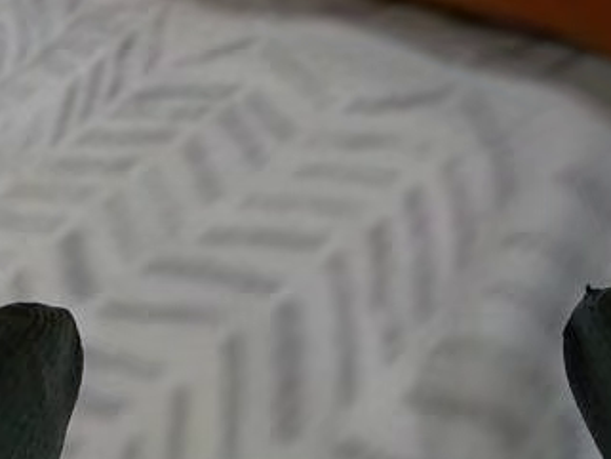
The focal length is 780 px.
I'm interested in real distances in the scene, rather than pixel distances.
* **d(the spot at pixel (88,231), the spot at pixel (212,147)):** 4.1 cm.
* **sensor-to-spot at pixel (452,454) distance:** 13.9 cm.
* **depth order the spot at pixel (482,193) vs the spot at pixel (385,94) - farther:** The spot at pixel (385,94).
* **the spot at pixel (212,147) depth from viewpoint:** 21.1 cm.
* **depth at the spot at pixel (88,231):** 20.1 cm.
* **distance the spot at pixel (575,73) to the spot at pixel (385,94):** 4.8 cm.
* **Euclidean the spot at pixel (452,454)–the spot at pixel (560,202):** 6.4 cm.
* **depth of the spot at pixel (575,73):** 19.6 cm.
